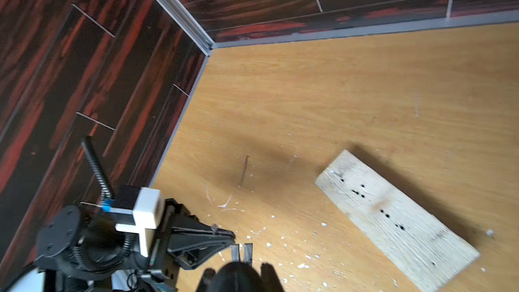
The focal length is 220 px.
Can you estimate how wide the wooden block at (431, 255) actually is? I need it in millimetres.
Looks like 78 millimetres.
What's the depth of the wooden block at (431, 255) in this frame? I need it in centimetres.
28.8 centimetres from the camera.
